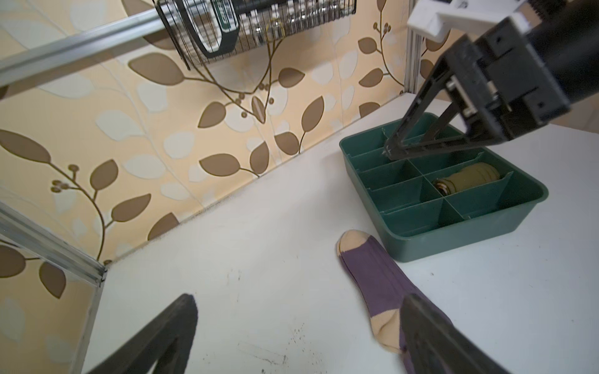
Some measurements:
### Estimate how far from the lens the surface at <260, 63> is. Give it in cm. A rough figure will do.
55 centimeters or so.

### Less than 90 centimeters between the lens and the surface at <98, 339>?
yes

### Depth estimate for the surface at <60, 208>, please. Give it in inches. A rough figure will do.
19 inches from the camera.

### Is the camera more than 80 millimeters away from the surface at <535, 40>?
yes

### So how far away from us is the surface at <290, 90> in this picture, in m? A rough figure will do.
The surface at <290, 90> sits about 0.62 meters away.

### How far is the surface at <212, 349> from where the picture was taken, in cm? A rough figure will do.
Close to 35 centimeters.

